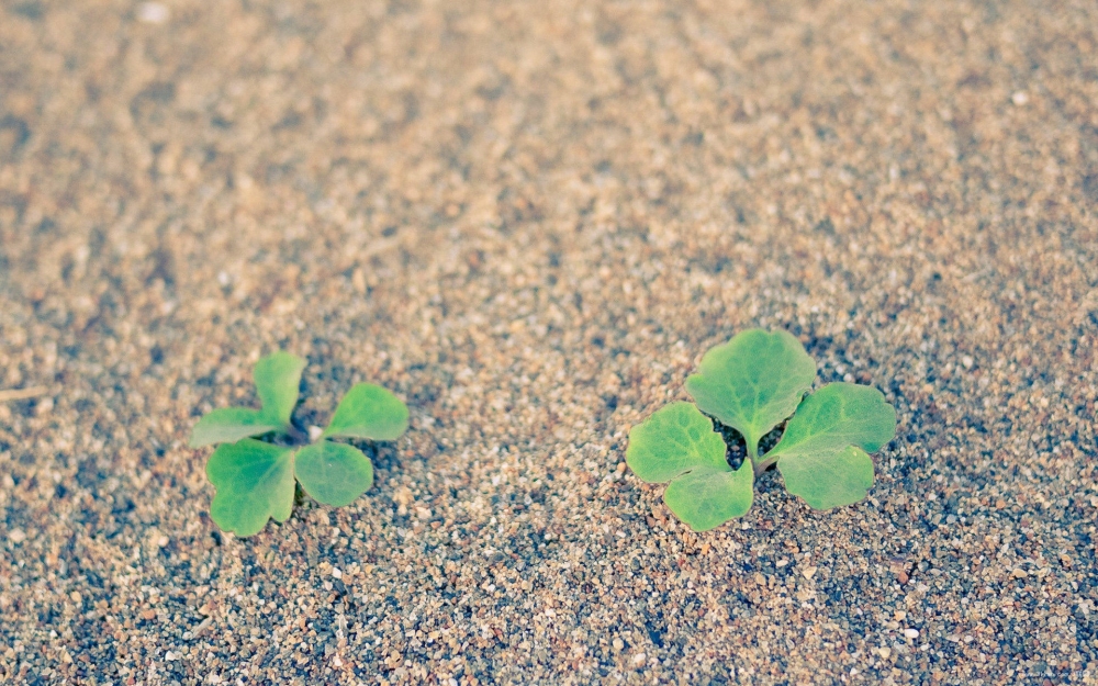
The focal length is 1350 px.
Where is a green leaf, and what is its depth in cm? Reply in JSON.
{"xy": [753, 382], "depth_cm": 31.6}
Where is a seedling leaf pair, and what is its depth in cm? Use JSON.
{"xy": [755, 411], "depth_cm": 31.3}
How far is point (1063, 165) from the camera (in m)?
0.36
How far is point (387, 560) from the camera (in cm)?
31.6
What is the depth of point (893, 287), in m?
0.35
